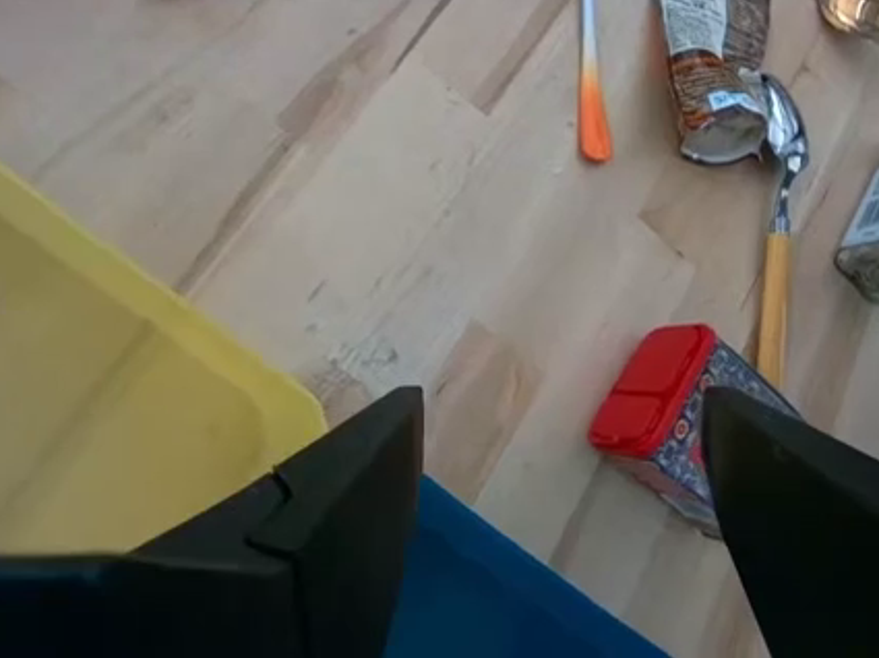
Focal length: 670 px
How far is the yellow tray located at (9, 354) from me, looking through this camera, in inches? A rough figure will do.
9
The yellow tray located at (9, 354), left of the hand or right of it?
left
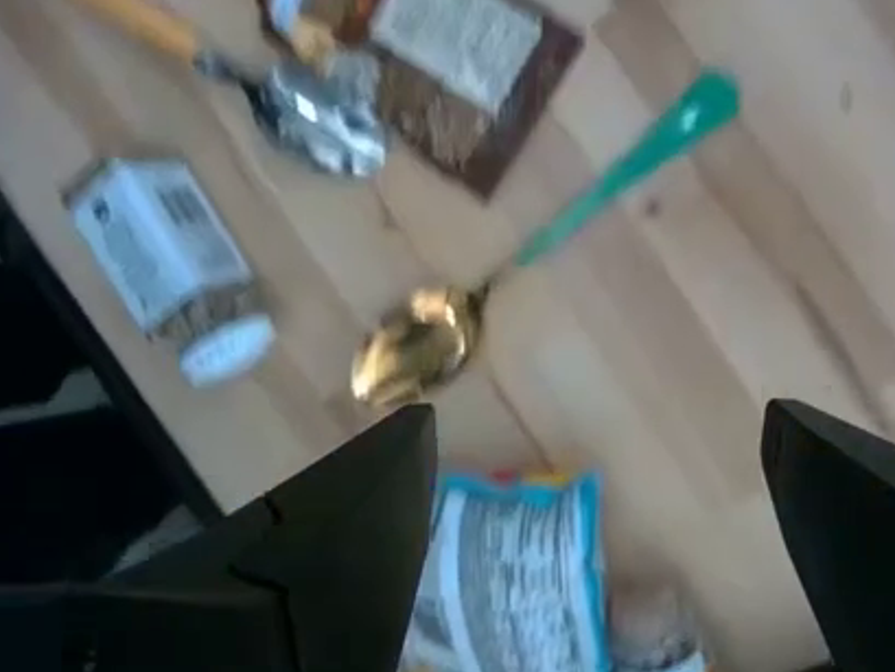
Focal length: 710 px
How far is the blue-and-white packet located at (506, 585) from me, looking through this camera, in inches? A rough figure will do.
11
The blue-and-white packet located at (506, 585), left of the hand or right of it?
left
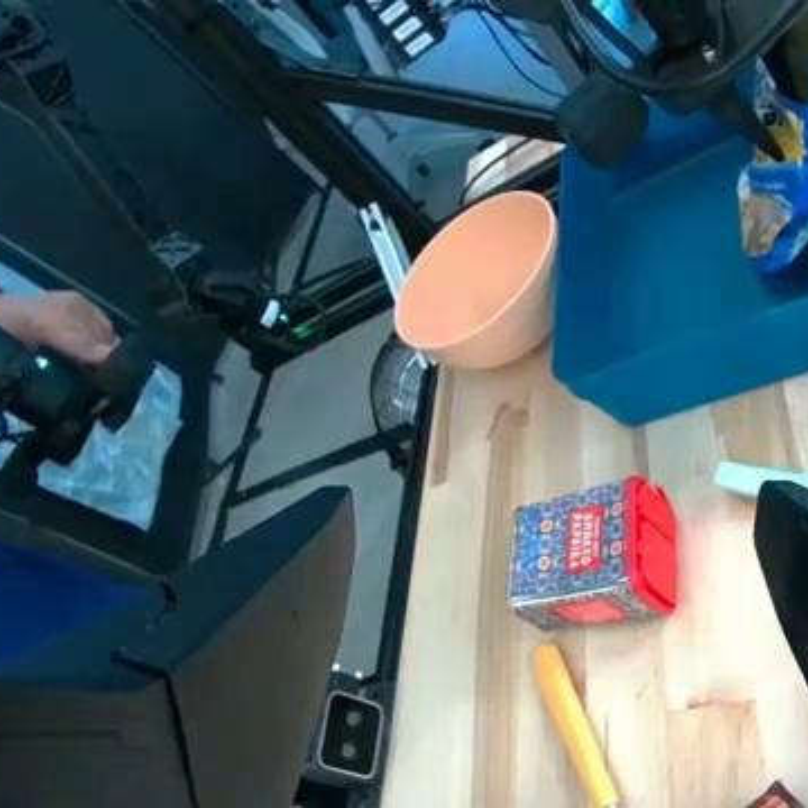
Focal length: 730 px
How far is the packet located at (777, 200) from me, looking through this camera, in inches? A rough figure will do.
16
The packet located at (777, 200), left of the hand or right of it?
right
